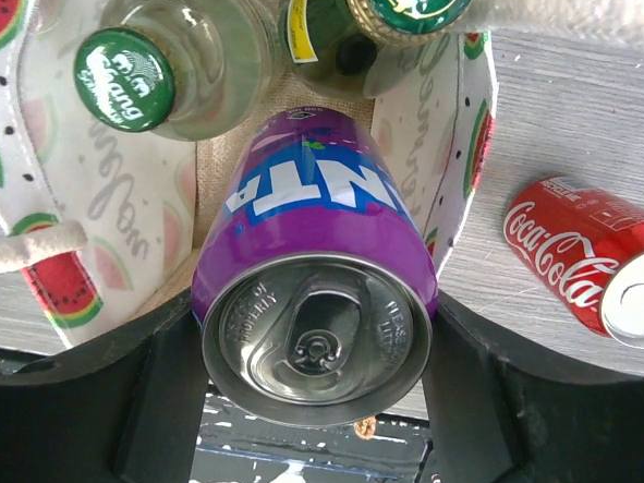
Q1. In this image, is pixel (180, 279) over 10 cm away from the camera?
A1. Yes.

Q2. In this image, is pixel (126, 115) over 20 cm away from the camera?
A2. No.

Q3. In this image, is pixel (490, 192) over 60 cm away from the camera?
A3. No.

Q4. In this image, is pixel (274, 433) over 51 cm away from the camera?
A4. No.

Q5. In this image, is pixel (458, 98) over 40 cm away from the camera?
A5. No.

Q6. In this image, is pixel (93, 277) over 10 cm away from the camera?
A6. Yes.

